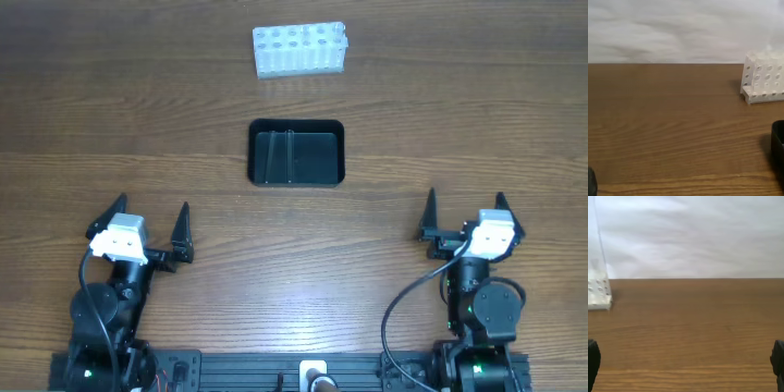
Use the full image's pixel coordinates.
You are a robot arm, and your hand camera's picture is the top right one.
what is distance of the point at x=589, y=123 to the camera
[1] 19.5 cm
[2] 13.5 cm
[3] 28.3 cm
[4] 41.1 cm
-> [4]
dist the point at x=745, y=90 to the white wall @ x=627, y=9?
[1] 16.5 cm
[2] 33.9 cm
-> [2]
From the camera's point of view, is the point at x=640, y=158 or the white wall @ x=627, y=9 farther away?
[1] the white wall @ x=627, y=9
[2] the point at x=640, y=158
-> [1]
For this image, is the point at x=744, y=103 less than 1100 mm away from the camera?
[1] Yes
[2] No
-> [1]
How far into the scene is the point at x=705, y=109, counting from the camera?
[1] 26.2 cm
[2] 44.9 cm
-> [2]
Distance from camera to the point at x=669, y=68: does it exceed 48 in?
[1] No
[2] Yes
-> [1]
